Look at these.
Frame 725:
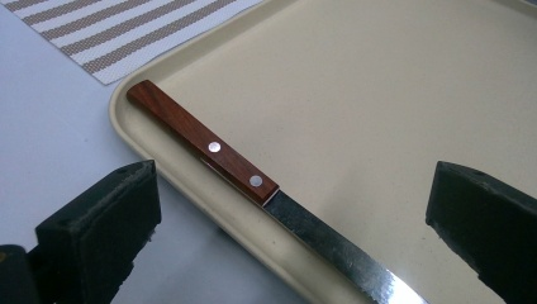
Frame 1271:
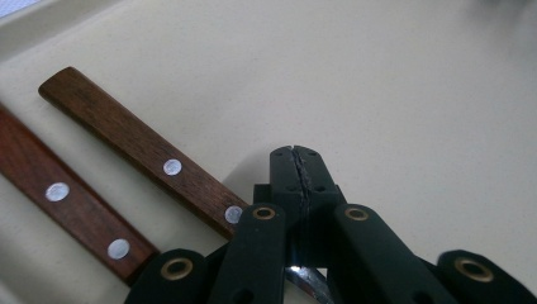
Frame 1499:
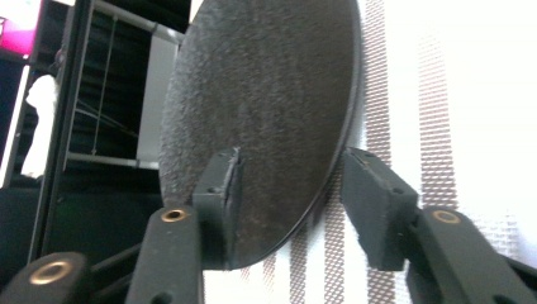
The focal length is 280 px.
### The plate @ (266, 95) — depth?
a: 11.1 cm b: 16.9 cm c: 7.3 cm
b

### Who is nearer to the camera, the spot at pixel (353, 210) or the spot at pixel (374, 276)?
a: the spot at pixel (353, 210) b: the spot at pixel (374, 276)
a

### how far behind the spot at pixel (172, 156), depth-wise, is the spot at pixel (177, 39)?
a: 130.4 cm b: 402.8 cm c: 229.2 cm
a

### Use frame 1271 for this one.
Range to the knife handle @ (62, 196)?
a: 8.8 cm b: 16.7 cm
a

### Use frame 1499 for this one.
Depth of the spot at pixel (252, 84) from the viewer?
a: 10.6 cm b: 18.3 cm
b

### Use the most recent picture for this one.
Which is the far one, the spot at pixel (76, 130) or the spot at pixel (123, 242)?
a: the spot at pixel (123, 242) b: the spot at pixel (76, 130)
b

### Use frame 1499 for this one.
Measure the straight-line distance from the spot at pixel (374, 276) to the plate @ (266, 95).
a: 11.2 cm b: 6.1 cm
a

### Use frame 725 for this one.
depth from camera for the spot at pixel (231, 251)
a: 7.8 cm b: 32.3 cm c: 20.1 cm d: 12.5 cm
d

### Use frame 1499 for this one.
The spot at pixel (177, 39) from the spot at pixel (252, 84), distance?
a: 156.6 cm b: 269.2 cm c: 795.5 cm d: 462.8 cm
a

